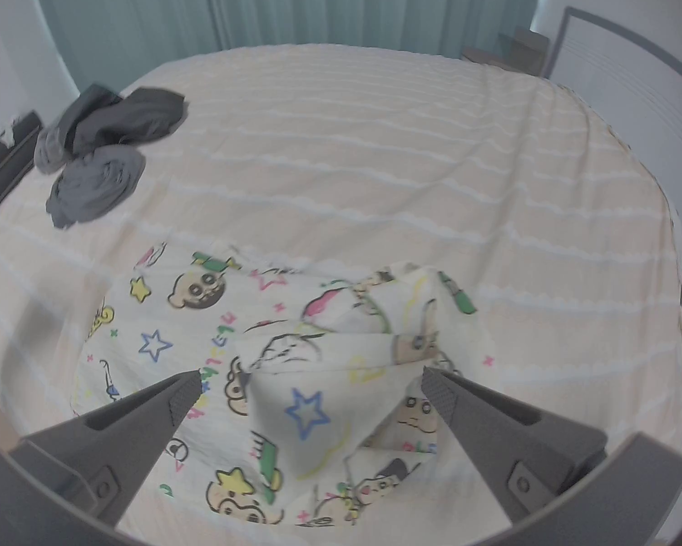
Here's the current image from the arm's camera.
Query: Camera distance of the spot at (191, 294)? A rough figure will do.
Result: It's 15 cm away.
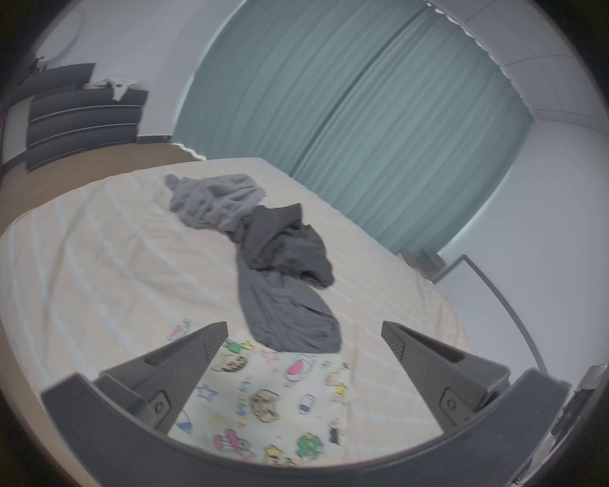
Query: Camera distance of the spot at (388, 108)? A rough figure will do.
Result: It's 104 cm away.
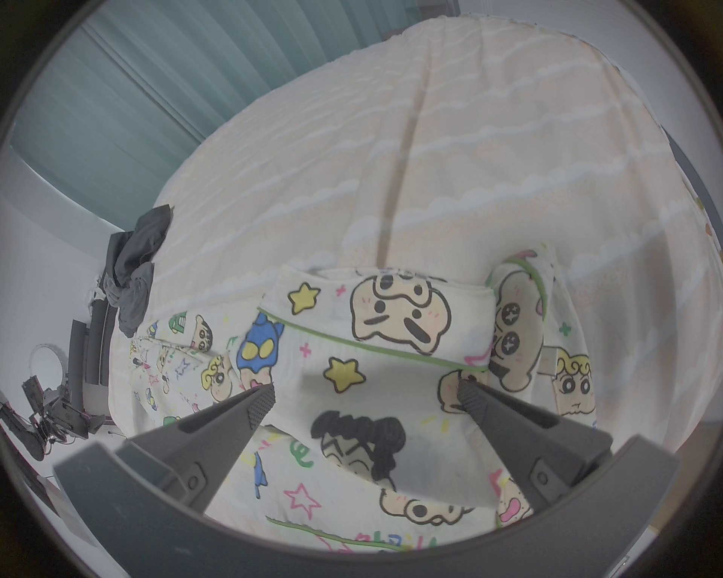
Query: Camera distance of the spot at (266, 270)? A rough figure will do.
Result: It's 18 cm away.
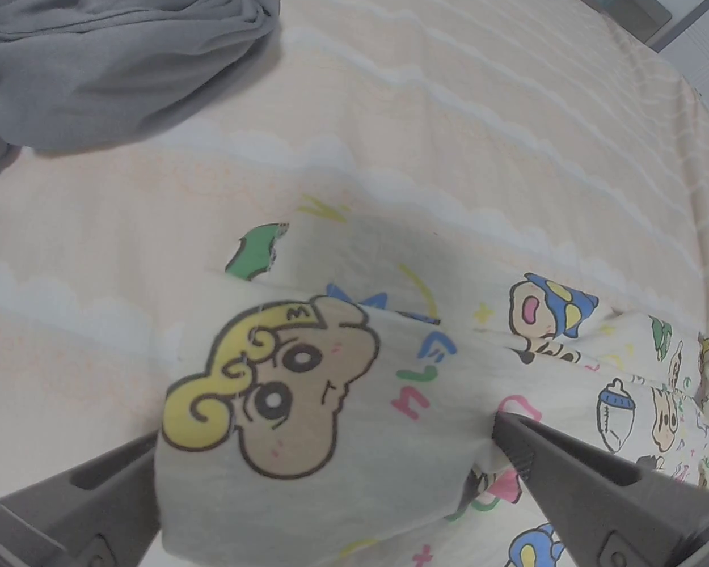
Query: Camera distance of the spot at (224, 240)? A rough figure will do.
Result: It's 9 cm away.
